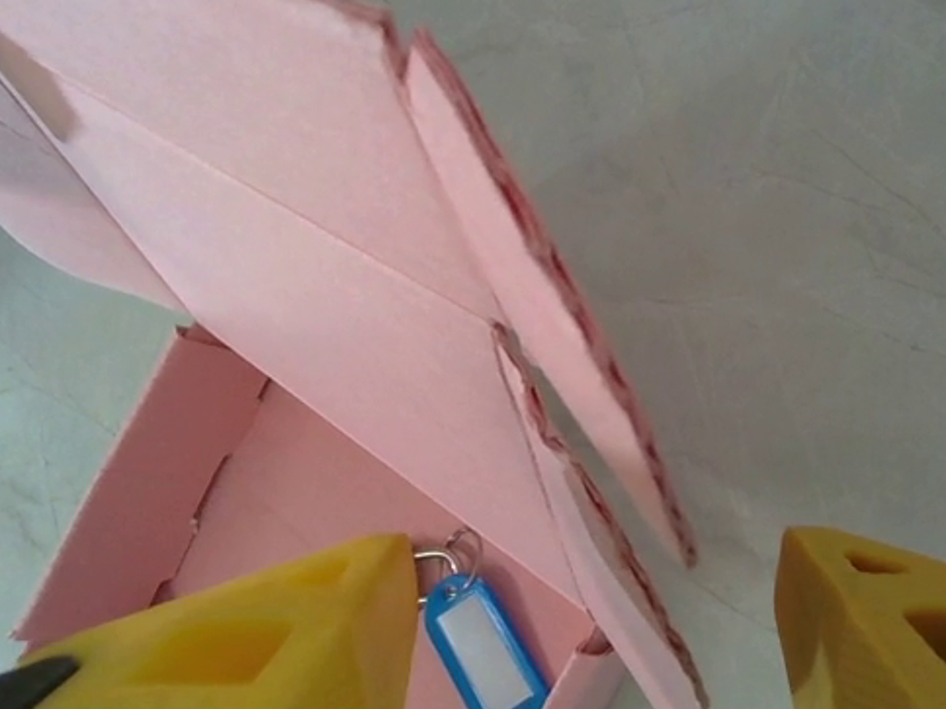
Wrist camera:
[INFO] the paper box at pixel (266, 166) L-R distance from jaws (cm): 3.7 to the left
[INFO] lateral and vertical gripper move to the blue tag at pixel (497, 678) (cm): 2.4 to the left, 10.8 down
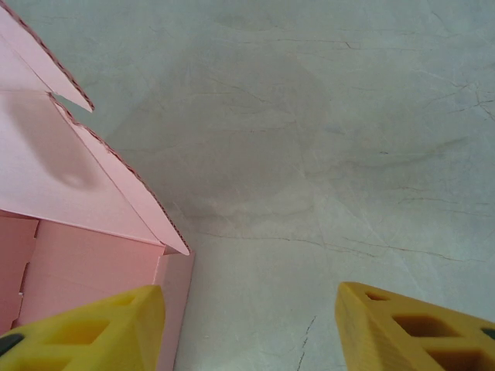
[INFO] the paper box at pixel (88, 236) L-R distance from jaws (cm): 12.6 to the left
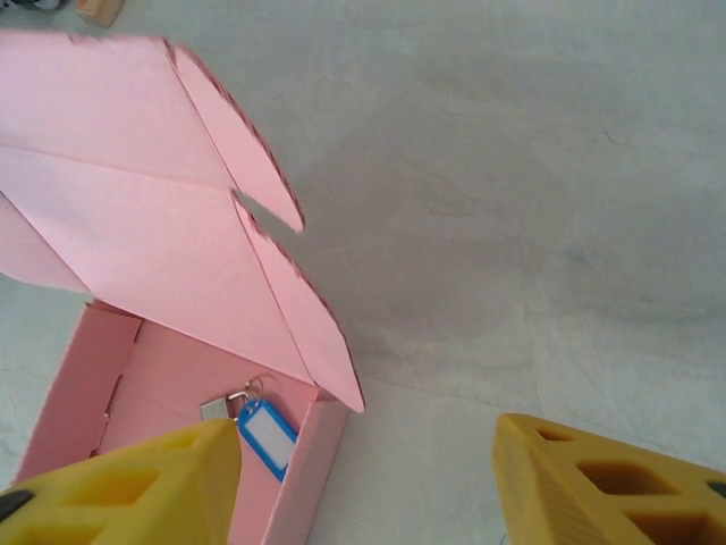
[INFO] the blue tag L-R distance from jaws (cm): 5.0 to the left
